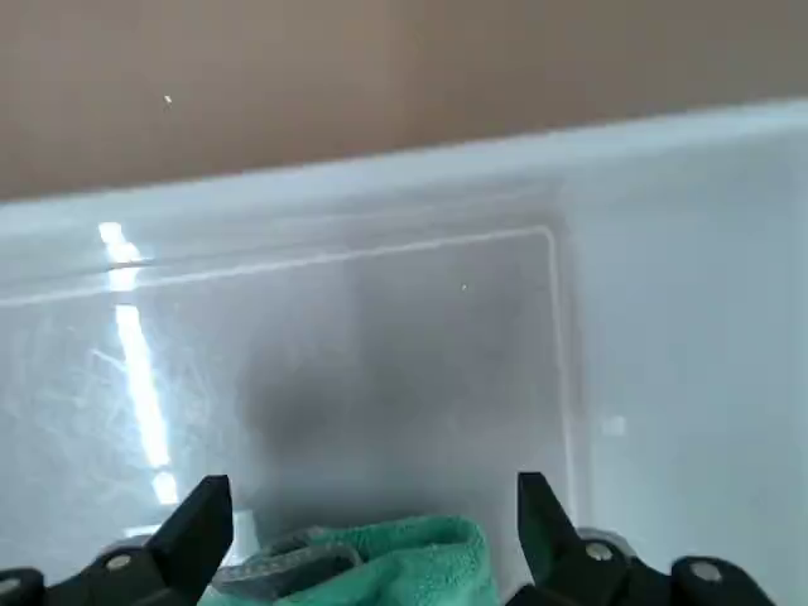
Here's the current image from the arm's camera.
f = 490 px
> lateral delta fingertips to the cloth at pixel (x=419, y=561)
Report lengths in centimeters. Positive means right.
1.3
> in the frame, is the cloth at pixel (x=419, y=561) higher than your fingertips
no
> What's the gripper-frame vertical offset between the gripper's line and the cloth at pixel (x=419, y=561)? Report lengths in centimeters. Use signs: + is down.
2.0
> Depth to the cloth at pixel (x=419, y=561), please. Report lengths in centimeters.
14.5
